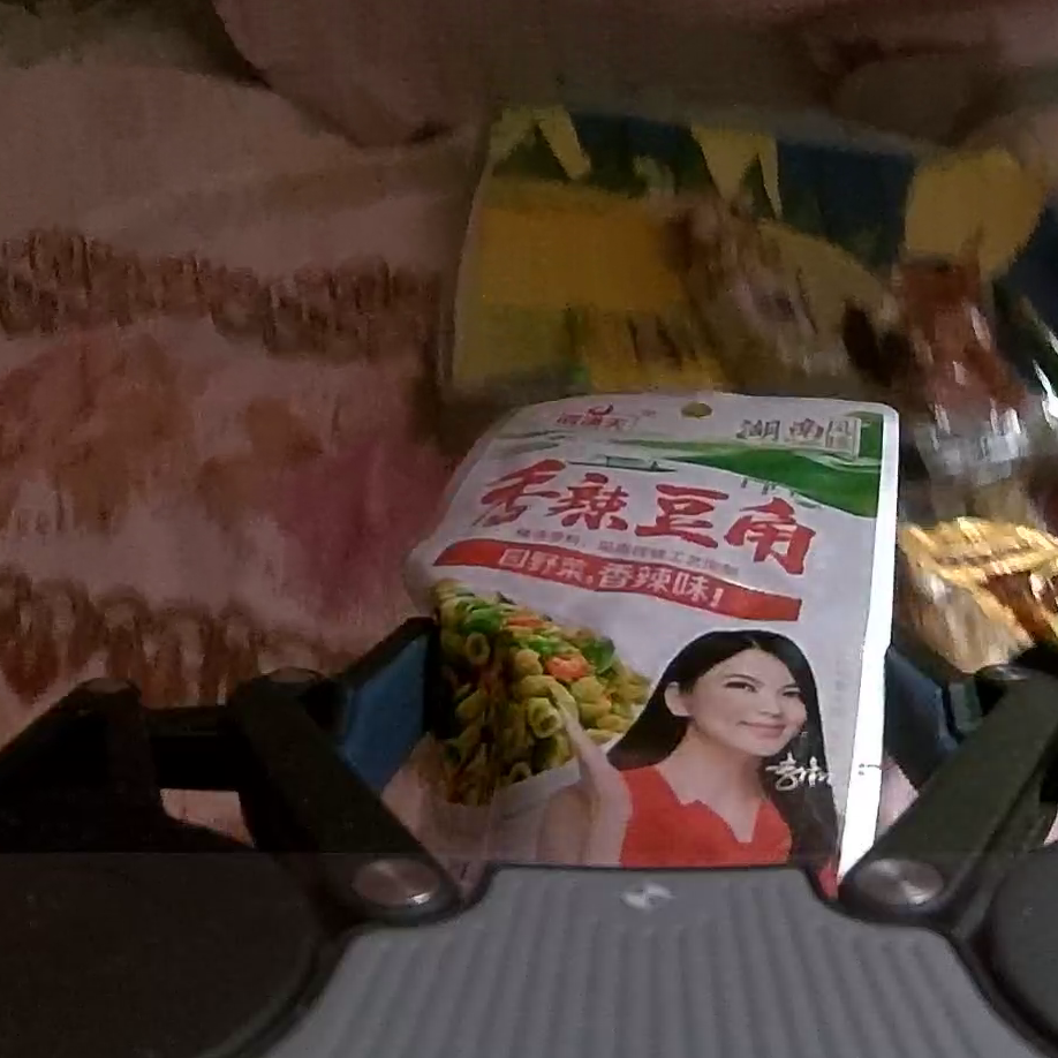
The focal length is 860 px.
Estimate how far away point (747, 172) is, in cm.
50.3
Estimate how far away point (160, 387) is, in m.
0.30
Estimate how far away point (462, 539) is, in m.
0.15
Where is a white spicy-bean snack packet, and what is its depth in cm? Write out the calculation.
Position in the image: (655, 586)
Endpoints: (437, 619), (886, 644)
Size in the image = sqrt((886 - 437)**2 + (644 - 619)**2) = 450 px
Actual size ~ 7.4 cm
Distance from the camera = focal length * actual size / size in the image = 860 * 7.4 / 450 = 14.1 cm
